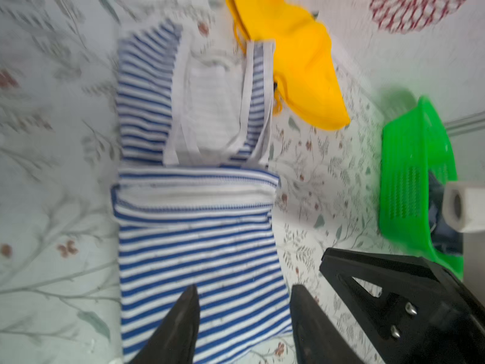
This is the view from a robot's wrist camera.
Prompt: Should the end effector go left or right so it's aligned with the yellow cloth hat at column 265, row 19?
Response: right

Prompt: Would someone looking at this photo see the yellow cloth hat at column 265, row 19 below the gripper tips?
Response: no

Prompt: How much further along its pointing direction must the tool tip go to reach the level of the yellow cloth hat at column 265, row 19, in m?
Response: 0.305 meters

